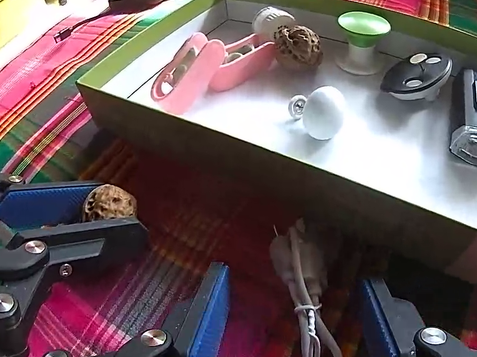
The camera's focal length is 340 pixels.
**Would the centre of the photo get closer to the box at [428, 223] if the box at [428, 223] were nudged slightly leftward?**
Yes

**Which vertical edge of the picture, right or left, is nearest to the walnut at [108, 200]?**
Left

